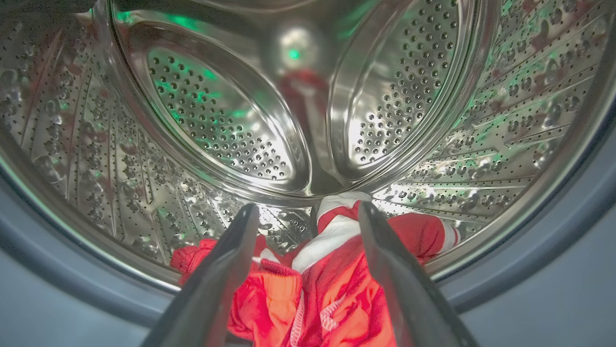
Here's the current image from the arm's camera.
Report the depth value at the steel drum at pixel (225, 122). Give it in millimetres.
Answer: Its depth is about 419 millimetres.
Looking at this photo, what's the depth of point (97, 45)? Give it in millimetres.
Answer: The camera is 318 millimetres from point (97, 45).
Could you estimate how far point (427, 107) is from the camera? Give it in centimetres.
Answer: The camera is 39.0 centimetres from point (427, 107).
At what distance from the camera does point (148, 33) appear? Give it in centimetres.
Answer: 35.5 centimetres, roughly.
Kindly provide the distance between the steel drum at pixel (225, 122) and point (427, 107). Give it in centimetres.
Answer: My estimate is 32.1 centimetres.
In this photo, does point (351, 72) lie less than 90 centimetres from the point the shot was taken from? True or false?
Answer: true
